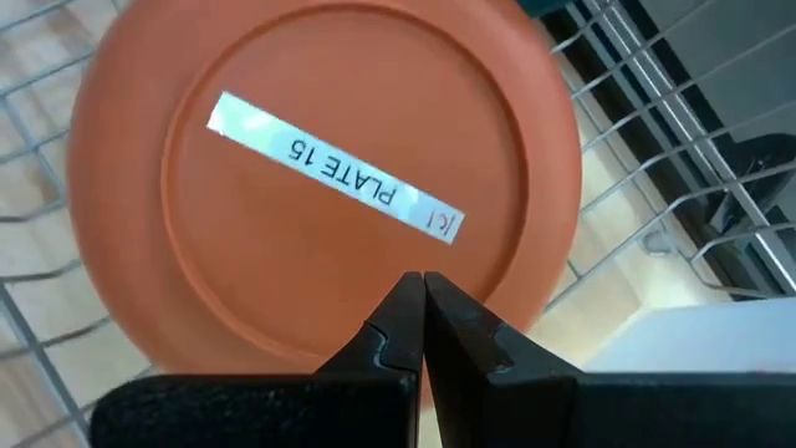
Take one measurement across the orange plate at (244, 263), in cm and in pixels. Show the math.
Real size ~ 17.2 cm
Edges: (70, 186), (578, 186)
Size in pixels = 578 - 70 = 508 px
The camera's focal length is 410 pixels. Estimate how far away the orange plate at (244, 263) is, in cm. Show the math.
Depth = focal length * real size / size in pixels = 410 * 17.2 / 508 = 13.9 cm
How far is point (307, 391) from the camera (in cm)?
3.4
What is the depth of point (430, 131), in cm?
13.9
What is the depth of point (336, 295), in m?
0.14
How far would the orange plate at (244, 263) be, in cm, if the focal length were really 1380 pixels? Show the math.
Depth = focal length * real size / size in pixels = 1380 * 17.2 / 508 = 46.7 cm
